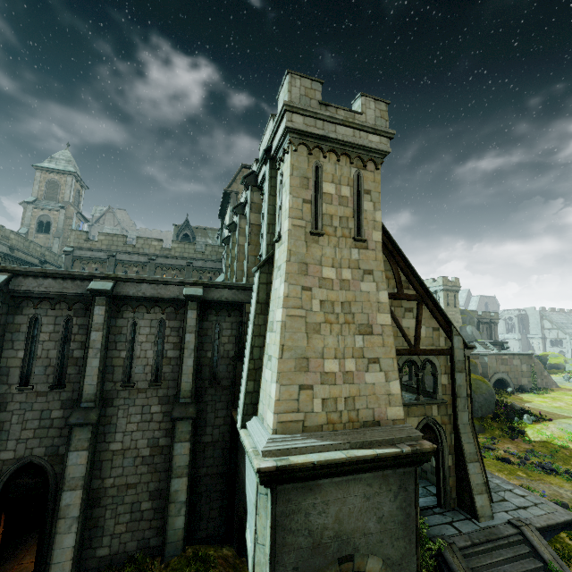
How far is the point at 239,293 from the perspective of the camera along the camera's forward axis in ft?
40.8

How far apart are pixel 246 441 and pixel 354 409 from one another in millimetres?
3307

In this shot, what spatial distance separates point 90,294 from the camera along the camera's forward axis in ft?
35.3

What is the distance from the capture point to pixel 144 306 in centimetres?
1141

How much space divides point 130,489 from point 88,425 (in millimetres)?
2872

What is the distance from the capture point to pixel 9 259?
79.8ft

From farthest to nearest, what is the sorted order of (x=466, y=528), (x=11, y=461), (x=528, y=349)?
(x=528, y=349), (x=466, y=528), (x=11, y=461)

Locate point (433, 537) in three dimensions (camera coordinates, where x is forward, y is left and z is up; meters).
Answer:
(10.23, -5.29, -9.00)

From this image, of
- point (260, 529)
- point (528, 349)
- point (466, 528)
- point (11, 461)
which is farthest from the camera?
point (528, 349)

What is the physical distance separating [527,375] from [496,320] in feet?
66.1

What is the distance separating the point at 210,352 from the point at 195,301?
2.25 metres

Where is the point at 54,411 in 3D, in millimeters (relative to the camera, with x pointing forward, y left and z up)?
(10102, 8160, -4435)

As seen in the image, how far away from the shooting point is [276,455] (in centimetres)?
736

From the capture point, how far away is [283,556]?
7000 millimetres

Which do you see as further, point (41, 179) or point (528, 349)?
point (528, 349)

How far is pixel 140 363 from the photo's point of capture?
1113 cm

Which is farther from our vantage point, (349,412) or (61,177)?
(61,177)

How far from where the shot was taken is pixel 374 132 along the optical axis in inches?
402

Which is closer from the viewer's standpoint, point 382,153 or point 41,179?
point 382,153

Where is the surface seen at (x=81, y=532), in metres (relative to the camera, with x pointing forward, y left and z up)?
(9.39, 6.71, -8.08)

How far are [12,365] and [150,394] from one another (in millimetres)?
4652

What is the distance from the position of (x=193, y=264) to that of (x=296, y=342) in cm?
2103

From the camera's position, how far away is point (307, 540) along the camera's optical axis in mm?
7223
